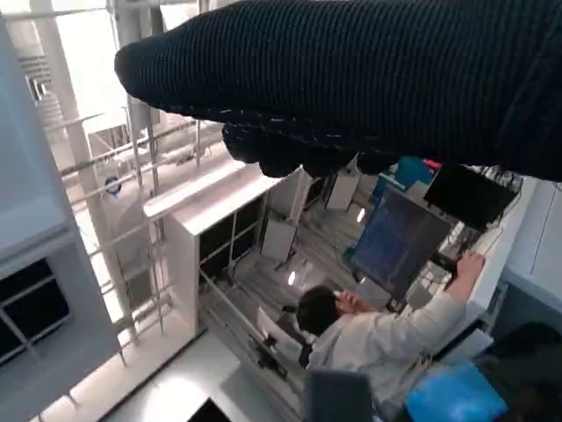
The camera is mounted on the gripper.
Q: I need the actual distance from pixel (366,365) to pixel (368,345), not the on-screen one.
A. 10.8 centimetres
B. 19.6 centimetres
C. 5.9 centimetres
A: C
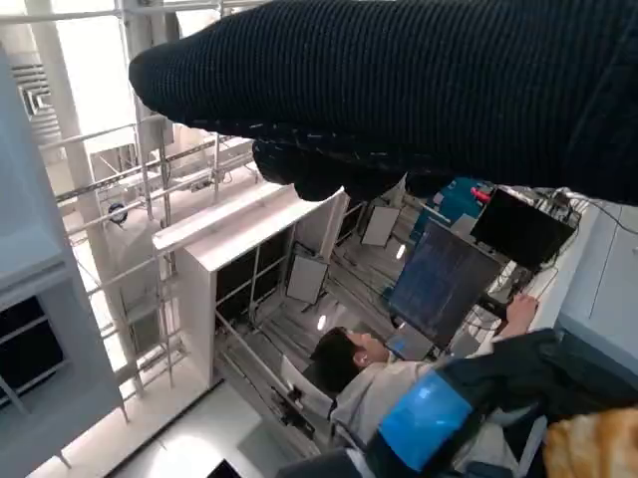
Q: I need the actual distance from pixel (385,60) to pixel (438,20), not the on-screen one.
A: 1.0 centimetres
